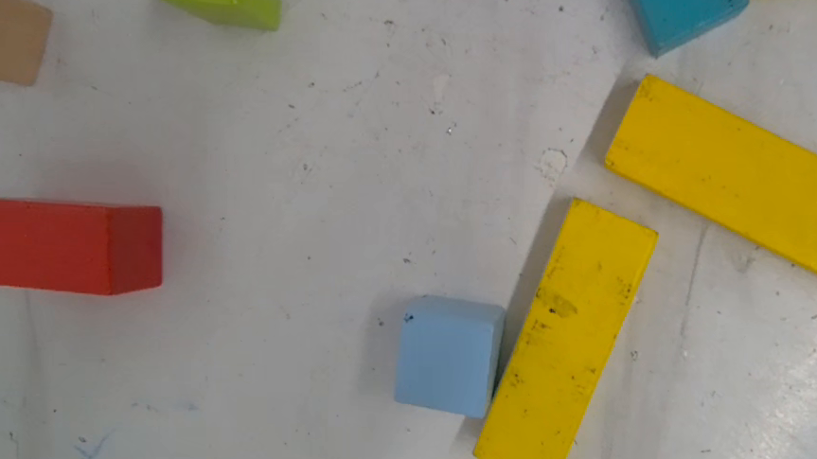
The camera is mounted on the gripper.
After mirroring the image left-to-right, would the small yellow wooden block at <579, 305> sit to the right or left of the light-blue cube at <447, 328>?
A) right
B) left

B) left

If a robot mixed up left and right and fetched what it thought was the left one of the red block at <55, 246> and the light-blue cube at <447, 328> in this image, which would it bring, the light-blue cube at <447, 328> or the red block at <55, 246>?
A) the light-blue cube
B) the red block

A) the light-blue cube

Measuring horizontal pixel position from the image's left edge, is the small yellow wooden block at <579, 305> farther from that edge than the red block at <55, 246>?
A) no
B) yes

B) yes

